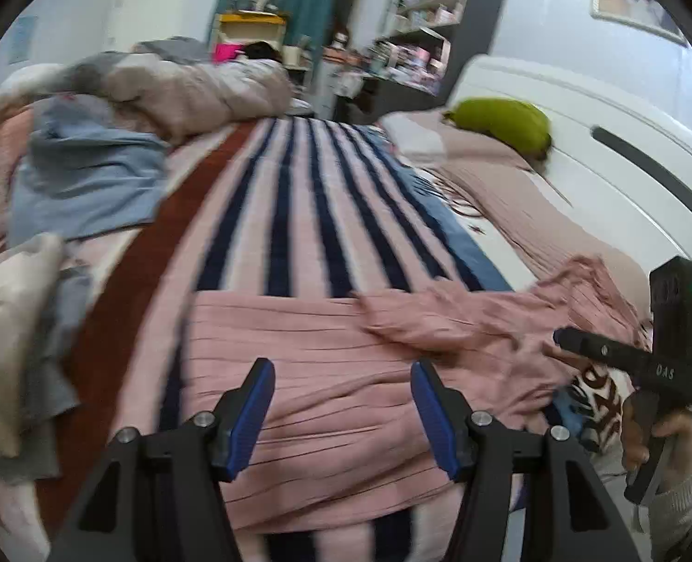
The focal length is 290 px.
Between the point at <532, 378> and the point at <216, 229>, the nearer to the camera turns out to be the point at <532, 378>.
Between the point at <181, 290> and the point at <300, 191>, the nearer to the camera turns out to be the point at <181, 290>.
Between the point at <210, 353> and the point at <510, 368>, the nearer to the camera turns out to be the point at <210, 353>.
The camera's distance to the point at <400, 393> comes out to seventeen centimetres.
